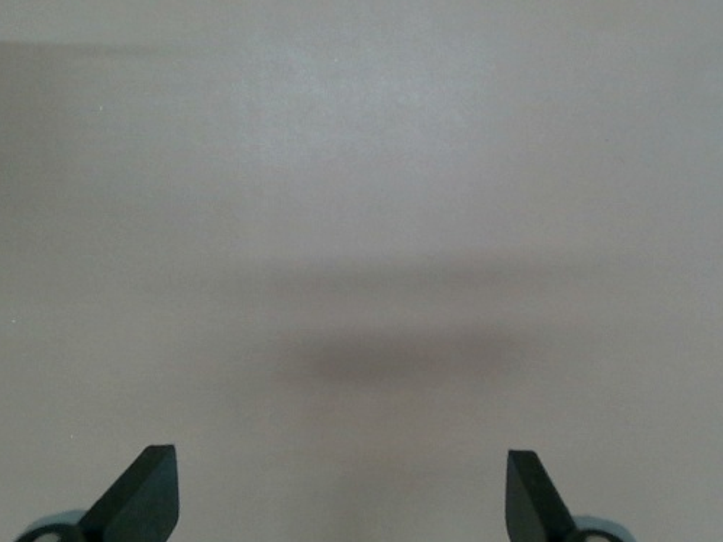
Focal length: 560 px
What's the distance from my viewpoint to the spot at (x=441, y=370)?
a. 61.4 cm
b. 32.1 cm
c. 16.8 cm
d. 8.8 cm
=> a
Say the depth of the spot at (x=131, y=41).
a. 56.1 cm
b. 93.8 cm
c. 33.6 cm
=> a
Estimate how far from the lens the spot at (x=255, y=294) is.
a. 506.8 cm
b. 122.7 cm
c. 249.4 cm
d. 60.4 cm
=> d
Could you estimate how far the spot at (x=571, y=538) is from the camera?
a. 1.7 cm
b. 3.2 cm
c. 10.8 cm
d. 5.9 cm
=> c
Please verify whether the lens is less than 40 cm from the spot at (x=25, y=493).
a. Yes
b. No
=> b
